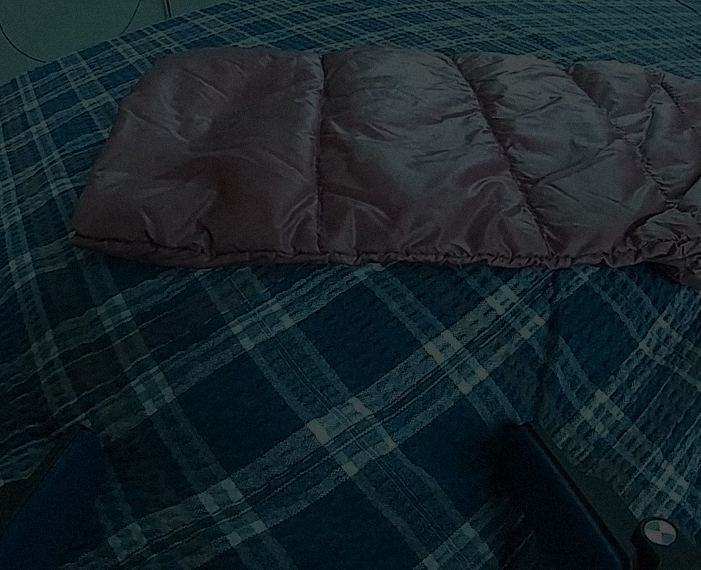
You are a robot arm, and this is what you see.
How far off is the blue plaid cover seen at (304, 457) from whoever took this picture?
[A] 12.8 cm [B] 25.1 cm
[A]
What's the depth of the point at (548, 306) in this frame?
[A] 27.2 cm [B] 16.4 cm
[B]
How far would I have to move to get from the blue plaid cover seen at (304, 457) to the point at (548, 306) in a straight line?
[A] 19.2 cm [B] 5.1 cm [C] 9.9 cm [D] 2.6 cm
[C]
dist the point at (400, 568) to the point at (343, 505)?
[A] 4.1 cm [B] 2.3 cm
[B]
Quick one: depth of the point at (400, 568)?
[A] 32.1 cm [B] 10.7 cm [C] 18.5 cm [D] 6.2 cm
[B]
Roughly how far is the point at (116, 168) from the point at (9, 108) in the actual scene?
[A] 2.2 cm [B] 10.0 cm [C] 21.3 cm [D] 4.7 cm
[C]
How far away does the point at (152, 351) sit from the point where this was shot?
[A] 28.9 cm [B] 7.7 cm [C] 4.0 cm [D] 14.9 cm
[D]
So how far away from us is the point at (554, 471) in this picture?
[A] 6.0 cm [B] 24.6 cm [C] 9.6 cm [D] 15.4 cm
[C]
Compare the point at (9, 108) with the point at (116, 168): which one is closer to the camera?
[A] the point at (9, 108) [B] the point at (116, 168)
[B]
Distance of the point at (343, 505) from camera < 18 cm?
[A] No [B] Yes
[B]
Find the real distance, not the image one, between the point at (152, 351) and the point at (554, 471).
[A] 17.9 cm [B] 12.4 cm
[B]
